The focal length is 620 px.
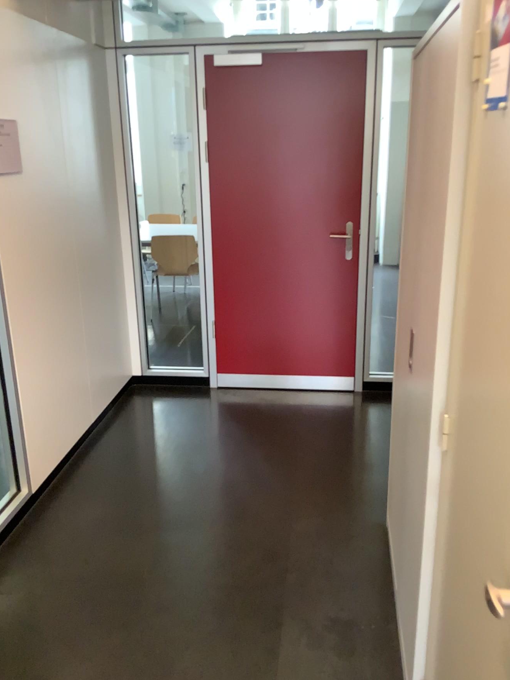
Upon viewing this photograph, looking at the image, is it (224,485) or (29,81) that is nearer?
(29,81)

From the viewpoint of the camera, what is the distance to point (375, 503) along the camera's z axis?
2.84m

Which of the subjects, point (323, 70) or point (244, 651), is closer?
point (244, 651)

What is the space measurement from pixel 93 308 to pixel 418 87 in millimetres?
2247

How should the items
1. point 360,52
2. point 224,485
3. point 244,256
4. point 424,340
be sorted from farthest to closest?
point 244,256 → point 360,52 → point 224,485 → point 424,340

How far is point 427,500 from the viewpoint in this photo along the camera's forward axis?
1554mm

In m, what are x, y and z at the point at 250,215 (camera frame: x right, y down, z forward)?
(-0.03, -0.78, 3.84)

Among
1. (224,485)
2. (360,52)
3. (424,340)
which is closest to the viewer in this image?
(424,340)

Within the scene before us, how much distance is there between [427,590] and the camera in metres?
1.54

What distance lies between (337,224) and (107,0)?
177cm

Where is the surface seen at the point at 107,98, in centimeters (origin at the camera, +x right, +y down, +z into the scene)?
(-85, -140, 354)

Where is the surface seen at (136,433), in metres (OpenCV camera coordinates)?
(-0.69, 0.54, 3.60)

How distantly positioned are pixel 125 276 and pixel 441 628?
310 centimetres

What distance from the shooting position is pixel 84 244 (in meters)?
3.35

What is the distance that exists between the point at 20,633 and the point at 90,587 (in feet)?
0.94

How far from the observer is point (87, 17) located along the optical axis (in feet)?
10.6

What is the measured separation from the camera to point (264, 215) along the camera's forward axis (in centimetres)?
383

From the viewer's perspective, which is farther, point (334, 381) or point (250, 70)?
point (334, 381)

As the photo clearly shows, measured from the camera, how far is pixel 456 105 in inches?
48.2

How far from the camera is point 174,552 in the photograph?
253cm

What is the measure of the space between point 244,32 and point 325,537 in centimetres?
270

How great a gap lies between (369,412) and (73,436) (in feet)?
5.84

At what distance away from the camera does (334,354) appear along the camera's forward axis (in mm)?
4091
